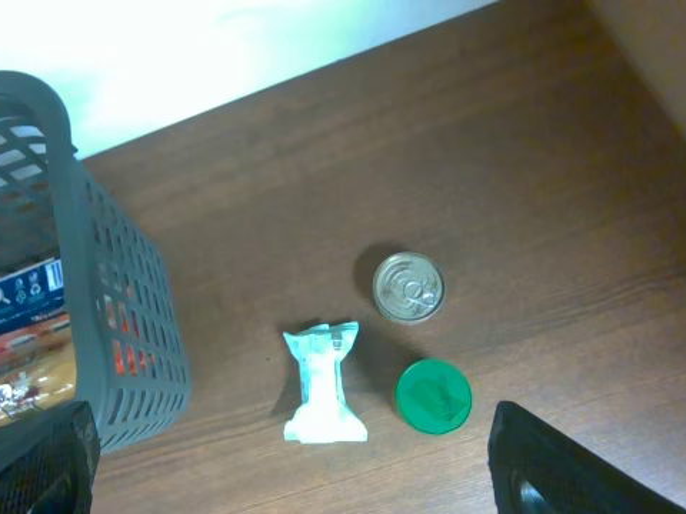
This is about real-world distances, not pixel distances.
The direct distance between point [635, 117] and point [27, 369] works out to 29 inches.
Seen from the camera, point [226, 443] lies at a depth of 19 inches.
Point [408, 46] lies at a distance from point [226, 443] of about 22 inches.
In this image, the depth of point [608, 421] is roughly 19 inches.
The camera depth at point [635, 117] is 23 inches.
